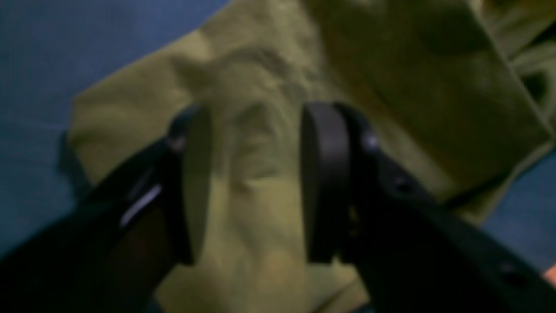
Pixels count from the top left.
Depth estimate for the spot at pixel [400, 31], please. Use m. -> 0.200 m
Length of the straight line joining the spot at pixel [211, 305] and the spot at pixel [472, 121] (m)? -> 0.164 m
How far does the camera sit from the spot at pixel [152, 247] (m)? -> 0.085 m
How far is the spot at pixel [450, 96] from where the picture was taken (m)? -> 0.197 m
